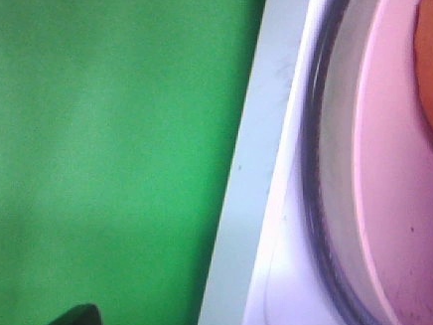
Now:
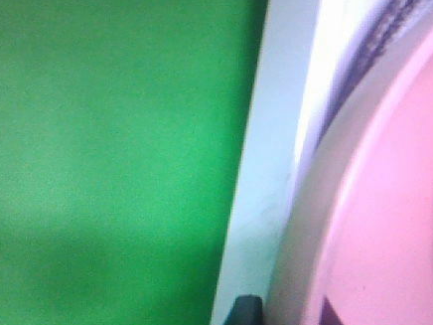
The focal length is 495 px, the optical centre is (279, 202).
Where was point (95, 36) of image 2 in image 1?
out of view
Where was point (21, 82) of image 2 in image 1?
out of view
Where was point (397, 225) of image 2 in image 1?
[377, 94]
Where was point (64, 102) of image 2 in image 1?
out of view
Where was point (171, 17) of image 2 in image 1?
out of view
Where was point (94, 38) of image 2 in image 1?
out of view
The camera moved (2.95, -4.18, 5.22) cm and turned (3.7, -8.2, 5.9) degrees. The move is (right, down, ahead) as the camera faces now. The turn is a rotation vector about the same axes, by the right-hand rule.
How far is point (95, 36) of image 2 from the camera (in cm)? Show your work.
Match in image 1: out of view, so can't triangulate
Depth by eye: about 13.9 cm
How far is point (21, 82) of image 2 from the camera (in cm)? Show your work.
Match in image 1: out of view, so can't triangulate
Depth by eye: about 13.2 cm
